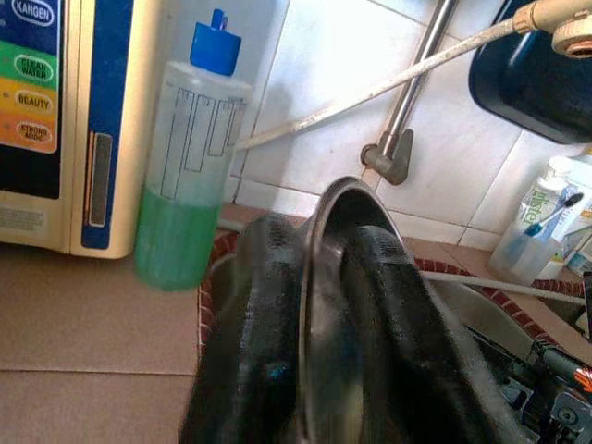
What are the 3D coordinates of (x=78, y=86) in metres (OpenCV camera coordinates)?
(-0.133, -0.081, 0.219)

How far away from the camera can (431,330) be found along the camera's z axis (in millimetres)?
62

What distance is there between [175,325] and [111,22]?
204 millimetres

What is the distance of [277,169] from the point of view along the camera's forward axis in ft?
1.572

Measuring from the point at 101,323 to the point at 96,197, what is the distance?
0.288ft

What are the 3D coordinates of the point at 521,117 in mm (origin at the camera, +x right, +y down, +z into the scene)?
(311, -148, 525)

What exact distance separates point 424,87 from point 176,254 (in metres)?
0.378

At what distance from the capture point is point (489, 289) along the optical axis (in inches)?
21.01

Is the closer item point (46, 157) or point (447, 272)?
point (46, 157)

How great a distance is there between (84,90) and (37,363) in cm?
16.5

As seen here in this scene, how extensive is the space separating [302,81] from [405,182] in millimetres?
216

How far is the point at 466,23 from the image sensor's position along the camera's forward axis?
17.94 inches

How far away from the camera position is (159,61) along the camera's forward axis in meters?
0.231

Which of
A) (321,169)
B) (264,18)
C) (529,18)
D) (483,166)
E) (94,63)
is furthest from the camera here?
(483,166)

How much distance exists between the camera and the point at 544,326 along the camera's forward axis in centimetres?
48.7

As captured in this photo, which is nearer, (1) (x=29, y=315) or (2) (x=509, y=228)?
(1) (x=29, y=315)

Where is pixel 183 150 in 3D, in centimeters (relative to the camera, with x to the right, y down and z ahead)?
(-7.9, -4.8, 24.9)

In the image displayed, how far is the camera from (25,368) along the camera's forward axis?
0.703 feet

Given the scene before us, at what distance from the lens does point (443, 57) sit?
0.364 metres

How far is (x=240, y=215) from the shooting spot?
463 millimetres

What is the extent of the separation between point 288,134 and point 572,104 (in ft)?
1.293

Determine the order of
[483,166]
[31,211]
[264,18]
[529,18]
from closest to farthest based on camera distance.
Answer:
[31,211], [529,18], [264,18], [483,166]

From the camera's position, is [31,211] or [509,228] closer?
[31,211]
